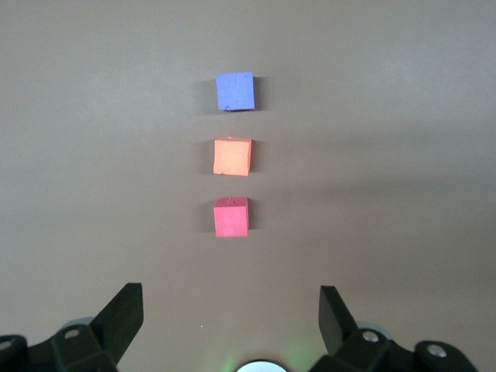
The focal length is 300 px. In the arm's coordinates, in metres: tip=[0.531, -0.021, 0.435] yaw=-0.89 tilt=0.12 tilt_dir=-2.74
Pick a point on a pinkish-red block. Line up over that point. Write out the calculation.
Pinkish-red block: at (229, 209)
Going straight down, the gripper lands at: (252, 175)
Offset right in the picture ≈ -0.042 m
Offset up in the picture ≈ -0.053 m
Picture right, in the arm's axes = (cos(yaw), sin(yaw)) = (cos(-0.89), sin(-0.89)) = (0.629, -0.777)
Picture up, in the arm's axes = (-sin(yaw), cos(yaw)) = (0.777, 0.629)
Move = offset right × picture right + offset up × picture up = -0.042 × (0.629, -0.777) + (-0.053) × (0.777, 0.629) = (-0.068, -0.001) m
Goal = tip + move = (0.531, -0.021) + (-0.068, -0.001) = (0.463, -0.022) m
Length of the move = √((-0.068)² + (-0.001)²) = 0.068 m
Lined up before the move (within 0.02 m)? 0.068 ≥ 0.02, so no
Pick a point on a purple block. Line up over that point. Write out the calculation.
Purple block: at (235, 85)
Going straight down, the gripper lands at: (252, 175)
Offset right in the picture ≈ -0.024 m
Offset up in the picture ≈ 0.163 m
Picture right, in the arm's axes = (cos(yaw), sin(yaw)) = (cos(-0.89), sin(-0.89)) = (0.629, -0.777)
Picture up, in the arm's axes = (-sin(yaw), cos(yaw)) = (0.777, 0.629)
Move = offset right × picture right + offset up × picture up = -0.024 × (0.629, -0.777) + 0.163 × (0.777, 0.629) = (0.112, 0.121) m
Goal = tip + move = (0.531, -0.021) + (0.112, 0.121) = (0.643, 0.100) m
Length of the move = √(0.112² + 0.121²) = 0.165 m
Lined up before the move (within 0.02 m)? 0.165 ≥ 0.02, so no
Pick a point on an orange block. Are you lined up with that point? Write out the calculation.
Orange block: at (233, 151)
Going straight down, the gripper lands at: (252, 175)
Offset right in the picture ≈ -0.030 m
Offset up in the picture ≈ 0.053 m
Picture right, in the arm's axes = (cos(yaw), sin(yaw)) = (cos(-0.89), sin(-0.89)) = (0.629, -0.777)
Picture up, in the arm's axes = (-sin(yaw), cos(yaw)) = (0.777, 0.629)
Move = offset right × picture right + offset up × picture up = -0.030 × (0.629, -0.777) + 0.053 × (0.777, 0.629) = (0.022, 0.057) m
Goal = tip + move = (0.531, -0.021) + (0.022, 0.057) = (0.553, 0.036) m
Length of the move = √(0.022² + 0.057²) = 0.061 m
Lined up (within 0.02 m)? 0.061 ≥ 0.02, so no
